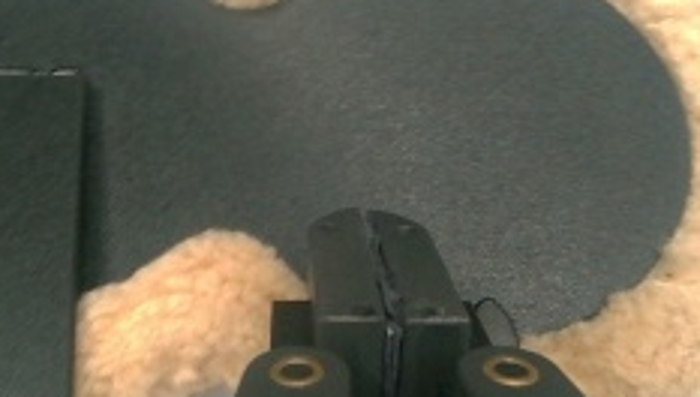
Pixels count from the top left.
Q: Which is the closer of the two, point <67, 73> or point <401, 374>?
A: Point <401, 374>.
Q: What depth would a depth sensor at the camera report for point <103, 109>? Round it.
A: About 0.13 m.
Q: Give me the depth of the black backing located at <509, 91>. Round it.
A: About 0.13 m.
